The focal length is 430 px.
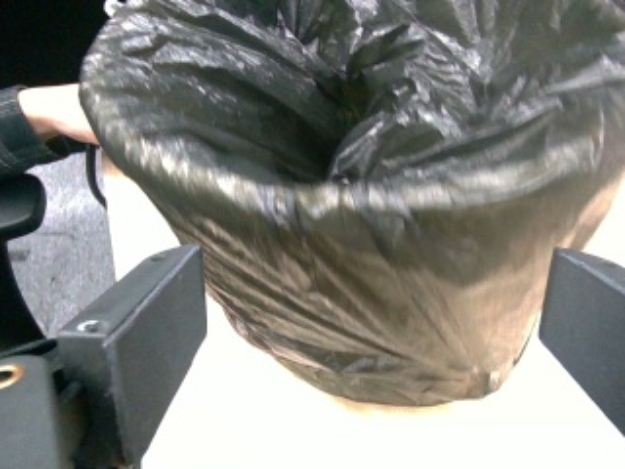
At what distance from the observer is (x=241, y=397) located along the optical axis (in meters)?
0.277

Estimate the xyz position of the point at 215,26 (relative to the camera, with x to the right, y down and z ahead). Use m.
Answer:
(-0.049, -0.105, 0.216)

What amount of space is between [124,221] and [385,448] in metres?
0.290

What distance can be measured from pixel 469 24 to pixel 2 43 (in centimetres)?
109.3

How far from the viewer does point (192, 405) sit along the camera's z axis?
276 mm

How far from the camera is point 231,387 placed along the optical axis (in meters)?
0.282

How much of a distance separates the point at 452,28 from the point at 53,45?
1050 mm

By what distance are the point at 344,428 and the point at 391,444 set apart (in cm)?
2.9

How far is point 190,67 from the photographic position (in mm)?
200

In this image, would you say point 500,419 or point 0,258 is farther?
point 0,258

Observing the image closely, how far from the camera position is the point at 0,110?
0.382 metres

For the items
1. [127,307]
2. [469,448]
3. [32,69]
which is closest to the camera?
[127,307]

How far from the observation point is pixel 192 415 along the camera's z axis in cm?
27.2

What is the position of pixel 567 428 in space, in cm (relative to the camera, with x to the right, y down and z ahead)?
(15.3, 11.6, 24.5)

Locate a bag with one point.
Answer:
(377, 147)

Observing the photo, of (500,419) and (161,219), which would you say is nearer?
(500,419)

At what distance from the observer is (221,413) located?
272mm

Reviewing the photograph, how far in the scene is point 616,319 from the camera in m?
0.073
